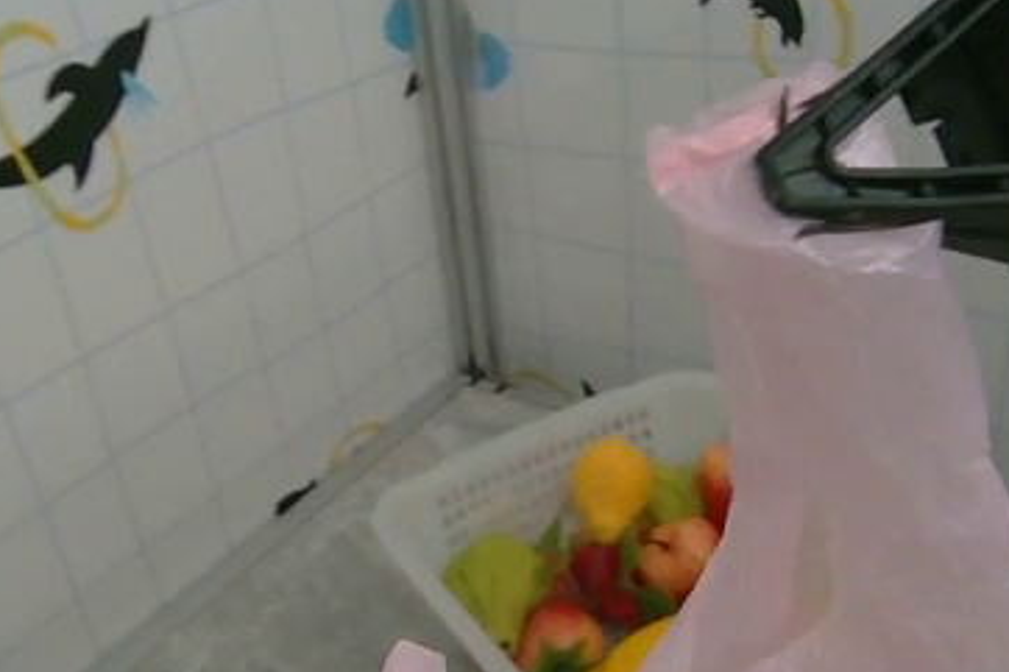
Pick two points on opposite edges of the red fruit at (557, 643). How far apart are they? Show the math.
True size ≈ 4.3 cm
Opposite edges: (533, 614), (582, 671)
Size in the image = √((582 - 533)² + (671 - 614)²) = 75 px
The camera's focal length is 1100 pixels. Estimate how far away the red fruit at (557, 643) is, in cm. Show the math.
Depth = focal length × true size / size in the image = 1100 × 4.3 / 75 = 63.1 cm
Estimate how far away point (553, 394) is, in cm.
98.4
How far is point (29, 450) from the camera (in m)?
0.690
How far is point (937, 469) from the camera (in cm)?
23.7
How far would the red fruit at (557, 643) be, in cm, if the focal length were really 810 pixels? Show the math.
Depth = focal length × true size / size in the image = 810 × 4.3 / 75 = 46.4 cm
